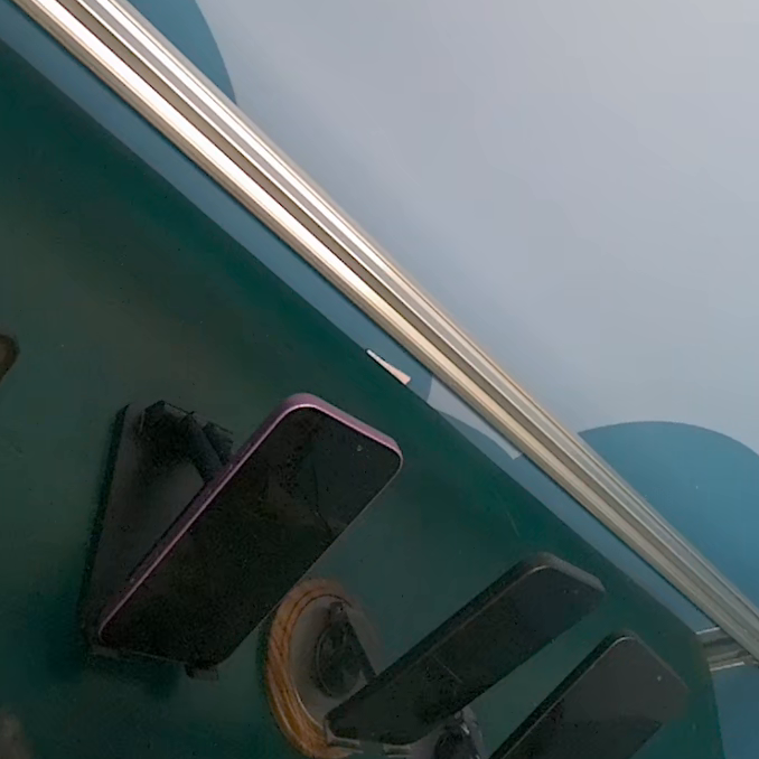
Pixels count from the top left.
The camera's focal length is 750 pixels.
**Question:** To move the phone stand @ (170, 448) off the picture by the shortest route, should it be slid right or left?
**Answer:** left

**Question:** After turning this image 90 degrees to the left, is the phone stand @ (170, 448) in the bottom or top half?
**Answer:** bottom

